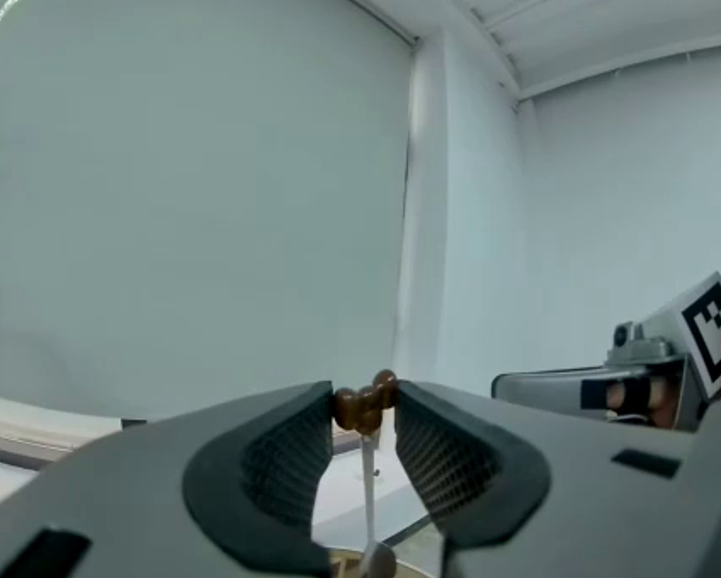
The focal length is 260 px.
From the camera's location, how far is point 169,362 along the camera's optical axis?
58.1 centimetres

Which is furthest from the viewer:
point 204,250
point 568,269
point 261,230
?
point 568,269

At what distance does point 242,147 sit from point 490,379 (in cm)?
143.7

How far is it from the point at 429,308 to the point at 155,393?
35.86 inches

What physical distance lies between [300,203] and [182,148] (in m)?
0.38

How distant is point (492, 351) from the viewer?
117.8cm

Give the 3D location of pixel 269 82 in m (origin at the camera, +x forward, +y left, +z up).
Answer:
(0.666, 0.308, 0.677)

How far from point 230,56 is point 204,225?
566mm

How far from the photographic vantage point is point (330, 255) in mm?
854

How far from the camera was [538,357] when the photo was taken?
1464mm

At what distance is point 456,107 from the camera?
972 mm

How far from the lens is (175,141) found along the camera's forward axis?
1.767 ft

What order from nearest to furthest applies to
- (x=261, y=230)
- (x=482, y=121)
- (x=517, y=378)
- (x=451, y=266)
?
(x=517, y=378), (x=261, y=230), (x=451, y=266), (x=482, y=121)

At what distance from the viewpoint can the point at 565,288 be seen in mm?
1363

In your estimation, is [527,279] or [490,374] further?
[527,279]

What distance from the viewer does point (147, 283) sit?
21.27 inches

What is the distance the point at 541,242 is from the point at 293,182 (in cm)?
159.2

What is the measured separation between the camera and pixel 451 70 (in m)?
0.96

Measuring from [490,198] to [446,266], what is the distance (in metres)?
0.55

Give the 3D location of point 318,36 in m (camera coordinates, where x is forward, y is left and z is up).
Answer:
(0.742, 0.176, 1.009)

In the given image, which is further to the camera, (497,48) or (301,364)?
(497,48)

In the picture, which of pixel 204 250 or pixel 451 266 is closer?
pixel 204 250

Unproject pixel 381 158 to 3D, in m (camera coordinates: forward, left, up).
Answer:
(0.967, -0.087, 0.534)
